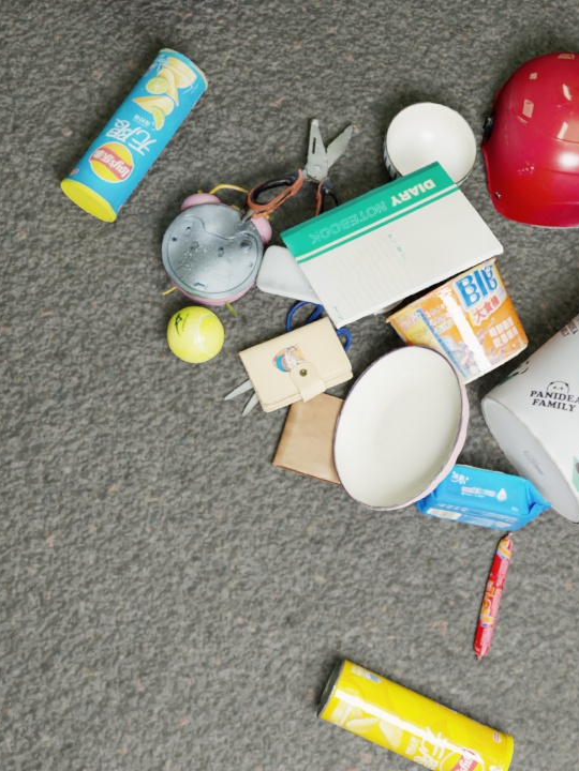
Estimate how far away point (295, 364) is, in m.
1.15
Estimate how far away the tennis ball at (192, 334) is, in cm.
114.0
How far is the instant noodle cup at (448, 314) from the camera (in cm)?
116.1
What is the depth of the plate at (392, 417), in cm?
110.4
